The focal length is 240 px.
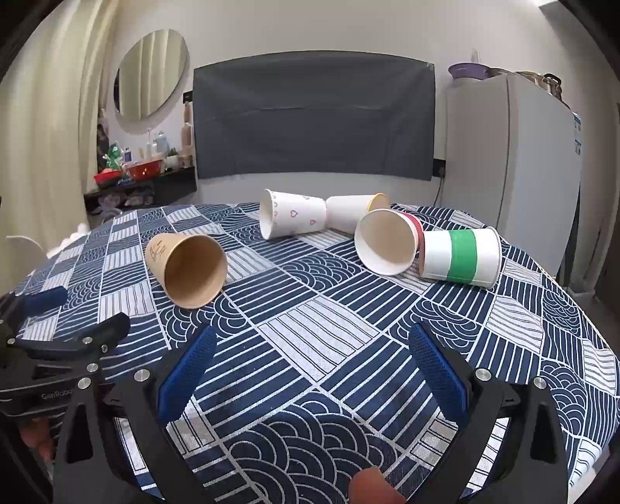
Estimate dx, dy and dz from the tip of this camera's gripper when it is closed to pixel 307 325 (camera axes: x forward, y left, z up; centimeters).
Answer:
(6.3, 0.2, -1.9)

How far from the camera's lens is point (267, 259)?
0.297 meters

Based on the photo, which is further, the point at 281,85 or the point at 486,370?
the point at 281,85

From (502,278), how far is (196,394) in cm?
36.4

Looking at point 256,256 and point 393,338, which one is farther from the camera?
point 256,256

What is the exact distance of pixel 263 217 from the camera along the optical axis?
14.35 inches

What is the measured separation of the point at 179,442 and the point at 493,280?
30.8cm

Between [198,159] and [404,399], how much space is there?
1242mm

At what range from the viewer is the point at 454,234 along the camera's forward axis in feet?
0.731

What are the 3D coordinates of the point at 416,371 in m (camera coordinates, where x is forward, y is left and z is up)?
(0.144, -0.077, -0.081)

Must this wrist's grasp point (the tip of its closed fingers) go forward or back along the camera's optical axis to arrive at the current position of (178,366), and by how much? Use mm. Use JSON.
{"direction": "back", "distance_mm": 56}

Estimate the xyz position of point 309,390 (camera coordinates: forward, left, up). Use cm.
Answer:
(13.6, 0.0, -8.4)

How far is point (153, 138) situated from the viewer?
0.960 meters

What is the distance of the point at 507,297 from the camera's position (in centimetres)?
20.6

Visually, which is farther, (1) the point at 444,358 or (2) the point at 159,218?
(2) the point at 159,218

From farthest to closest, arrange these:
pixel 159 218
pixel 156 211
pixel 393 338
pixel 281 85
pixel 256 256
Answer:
pixel 281 85
pixel 156 211
pixel 159 218
pixel 256 256
pixel 393 338

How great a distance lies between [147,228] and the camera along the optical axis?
418mm

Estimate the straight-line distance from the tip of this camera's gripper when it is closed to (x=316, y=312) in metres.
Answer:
0.078

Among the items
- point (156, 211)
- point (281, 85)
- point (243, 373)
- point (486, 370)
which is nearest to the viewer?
point (486, 370)

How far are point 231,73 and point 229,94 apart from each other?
113 millimetres

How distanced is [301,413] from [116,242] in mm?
452

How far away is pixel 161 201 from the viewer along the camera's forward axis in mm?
856

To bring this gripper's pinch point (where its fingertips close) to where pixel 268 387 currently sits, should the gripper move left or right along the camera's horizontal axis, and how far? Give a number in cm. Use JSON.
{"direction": "left", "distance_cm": 2.7}

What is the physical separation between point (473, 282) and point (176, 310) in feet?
1.016

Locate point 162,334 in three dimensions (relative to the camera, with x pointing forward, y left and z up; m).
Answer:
(0.171, 0.126, -0.066)

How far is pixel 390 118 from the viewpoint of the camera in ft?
2.857

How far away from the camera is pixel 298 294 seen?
0.759 feet
